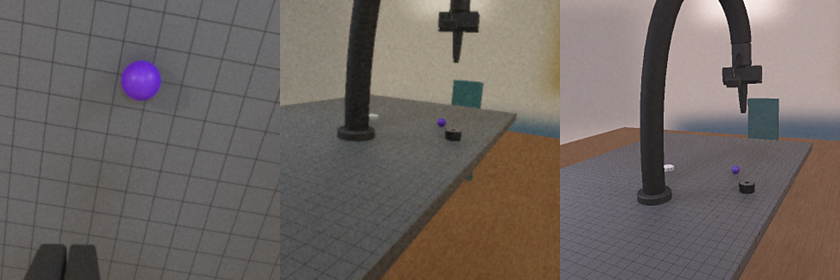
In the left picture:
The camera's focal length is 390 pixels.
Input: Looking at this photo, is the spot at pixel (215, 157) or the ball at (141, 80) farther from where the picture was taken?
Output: The spot at pixel (215, 157)
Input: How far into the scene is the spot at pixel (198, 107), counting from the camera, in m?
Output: About 0.283 m
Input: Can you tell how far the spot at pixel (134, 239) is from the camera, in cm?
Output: About 32.5 cm
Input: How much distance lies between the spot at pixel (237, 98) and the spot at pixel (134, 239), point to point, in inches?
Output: About 5.5 in
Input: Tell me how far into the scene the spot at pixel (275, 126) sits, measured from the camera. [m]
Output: About 0.291 m
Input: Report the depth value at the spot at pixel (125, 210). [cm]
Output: About 31.4 cm
